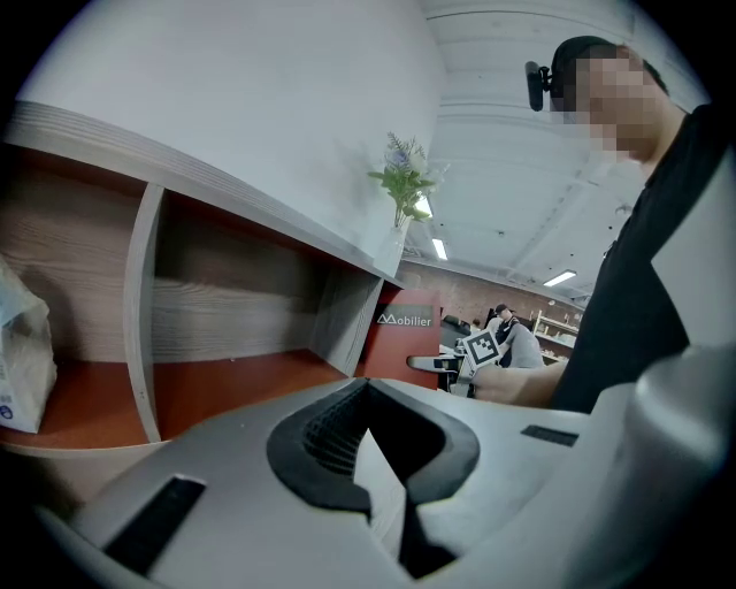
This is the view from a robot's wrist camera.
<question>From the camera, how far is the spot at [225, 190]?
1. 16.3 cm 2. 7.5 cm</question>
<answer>1.</answer>
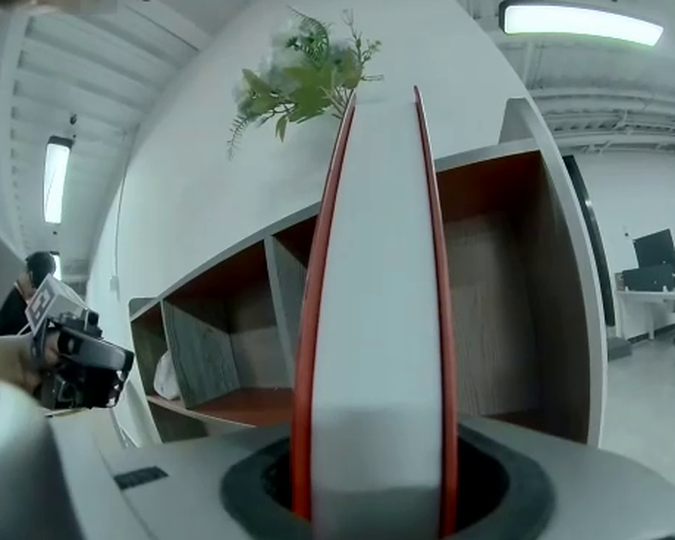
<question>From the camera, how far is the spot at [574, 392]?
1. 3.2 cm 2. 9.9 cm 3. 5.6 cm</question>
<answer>2.</answer>
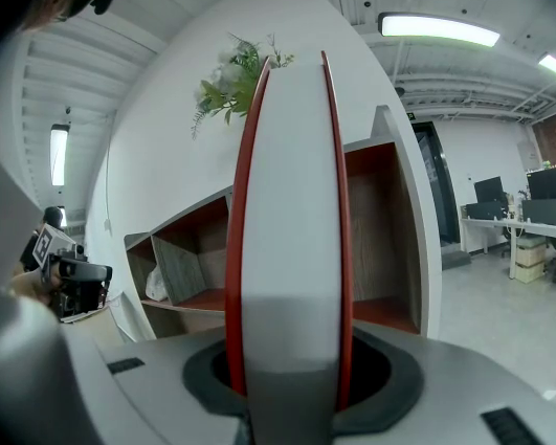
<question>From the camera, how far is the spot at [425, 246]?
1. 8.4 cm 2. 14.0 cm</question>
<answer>2.</answer>
